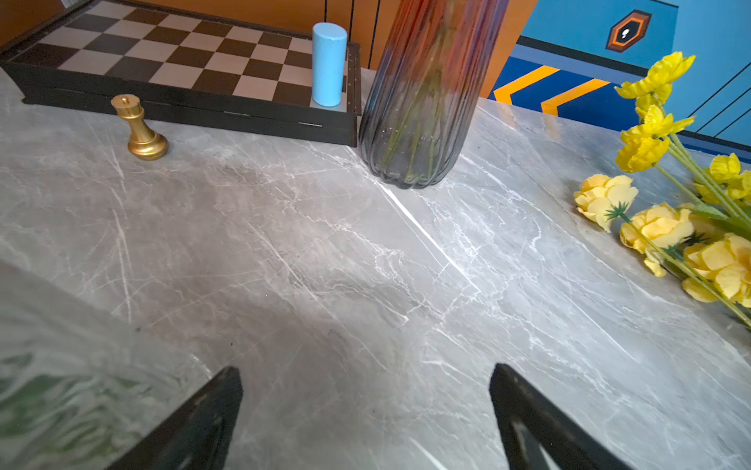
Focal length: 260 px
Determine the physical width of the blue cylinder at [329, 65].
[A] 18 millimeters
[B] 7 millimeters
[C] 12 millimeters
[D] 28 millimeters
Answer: [D]
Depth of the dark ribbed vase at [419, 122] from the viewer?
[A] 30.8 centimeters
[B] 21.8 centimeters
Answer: [B]
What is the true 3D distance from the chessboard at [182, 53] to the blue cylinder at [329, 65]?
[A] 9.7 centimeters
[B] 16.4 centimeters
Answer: [B]
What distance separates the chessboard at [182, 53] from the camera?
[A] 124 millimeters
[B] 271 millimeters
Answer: [B]
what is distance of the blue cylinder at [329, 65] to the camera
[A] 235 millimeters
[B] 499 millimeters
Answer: [A]
